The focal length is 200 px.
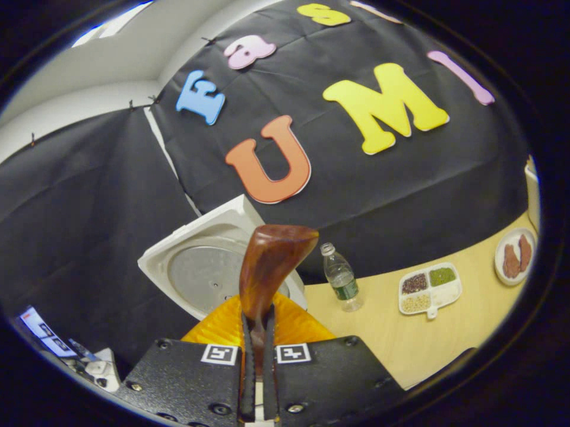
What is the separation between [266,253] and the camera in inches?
3.42

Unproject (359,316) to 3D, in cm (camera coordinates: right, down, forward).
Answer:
(20.2, 28.9, 39.3)

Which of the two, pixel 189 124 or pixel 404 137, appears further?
pixel 189 124

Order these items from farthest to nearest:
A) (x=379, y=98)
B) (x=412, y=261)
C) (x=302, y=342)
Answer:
(x=412, y=261)
(x=379, y=98)
(x=302, y=342)

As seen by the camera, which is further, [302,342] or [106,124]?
[106,124]

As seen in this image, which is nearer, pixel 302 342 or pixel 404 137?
pixel 302 342

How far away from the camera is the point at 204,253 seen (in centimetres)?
21.6

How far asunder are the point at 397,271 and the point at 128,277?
1122 millimetres

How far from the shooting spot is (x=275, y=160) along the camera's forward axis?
645 mm

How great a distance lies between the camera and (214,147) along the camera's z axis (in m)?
0.72

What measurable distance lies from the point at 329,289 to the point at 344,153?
1.636 feet

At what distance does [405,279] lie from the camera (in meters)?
0.40

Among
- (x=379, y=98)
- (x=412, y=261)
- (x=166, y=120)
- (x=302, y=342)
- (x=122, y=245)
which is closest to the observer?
(x=302, y=342)

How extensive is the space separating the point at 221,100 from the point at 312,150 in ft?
1.53

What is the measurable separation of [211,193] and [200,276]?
0.61m

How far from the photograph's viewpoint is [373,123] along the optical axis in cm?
48.6

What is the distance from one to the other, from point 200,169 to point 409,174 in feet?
2.68

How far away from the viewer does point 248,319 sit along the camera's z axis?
101 mm

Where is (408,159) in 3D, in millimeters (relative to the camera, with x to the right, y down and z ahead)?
(384, -182, 473)

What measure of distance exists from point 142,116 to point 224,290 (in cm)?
118.0

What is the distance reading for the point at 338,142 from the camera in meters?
0.55

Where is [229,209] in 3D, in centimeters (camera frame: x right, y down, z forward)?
(-5.6, -0.5, 18.9)

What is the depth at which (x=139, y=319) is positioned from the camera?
582 millimetres
